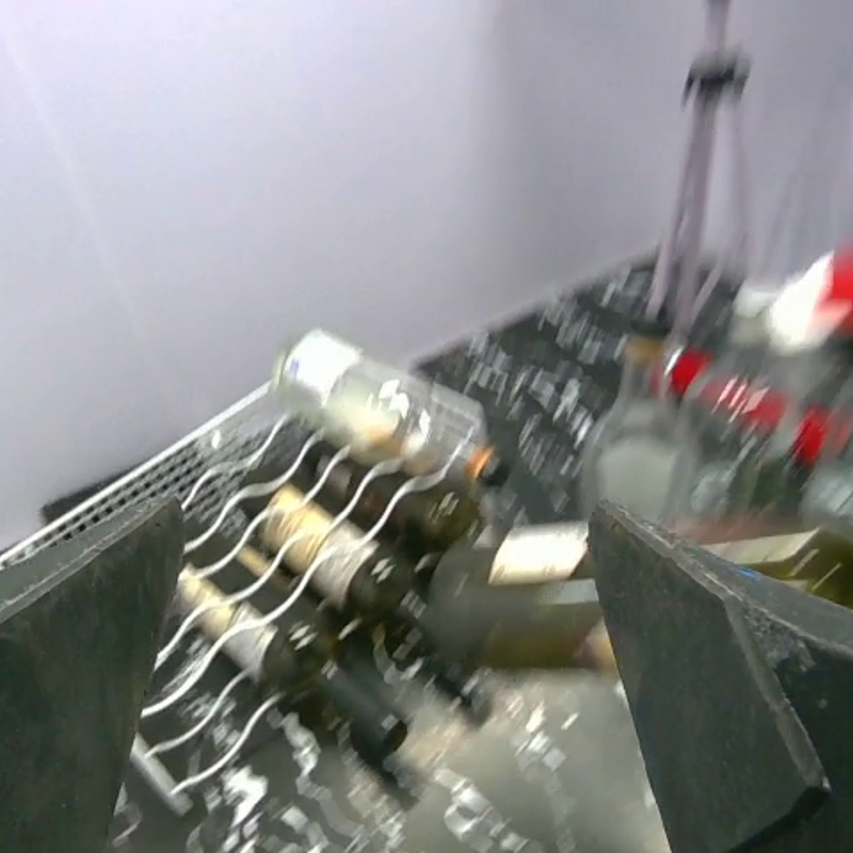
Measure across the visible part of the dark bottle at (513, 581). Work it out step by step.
Physical span ≈ 6.8 cm
Edges: (512, 532), (517, 667)
Apparent span = √((517 - 512)² + (667 - 532)²) = 135 px
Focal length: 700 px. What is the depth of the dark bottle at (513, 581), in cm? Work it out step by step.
Depth = focal length × physical span / apparent span = 700 × 6.8 / 135 = 35.3 cm
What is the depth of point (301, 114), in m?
0.732
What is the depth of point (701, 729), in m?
0.098
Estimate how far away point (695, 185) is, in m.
0.759
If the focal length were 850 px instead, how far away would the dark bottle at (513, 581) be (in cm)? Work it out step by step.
Depth = focal length × physical span / apparent span = 850 × 6.8 / 135 = 42.8 cm
